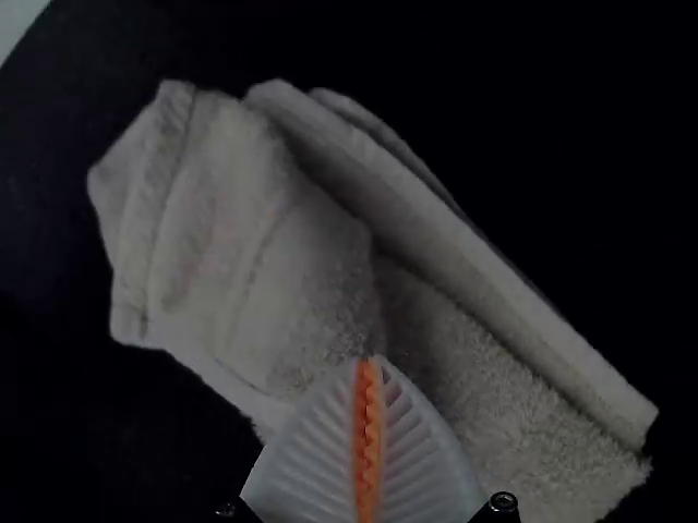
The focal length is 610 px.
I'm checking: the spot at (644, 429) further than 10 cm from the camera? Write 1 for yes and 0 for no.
1
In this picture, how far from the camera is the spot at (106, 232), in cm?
About 22.1 cm.
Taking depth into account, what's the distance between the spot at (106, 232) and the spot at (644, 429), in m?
0.210 m or so.
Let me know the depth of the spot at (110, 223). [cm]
The depth is 22.1 cm.
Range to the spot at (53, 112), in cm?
Approximately 31.9 cm.
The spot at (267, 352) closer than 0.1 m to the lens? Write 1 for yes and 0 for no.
0
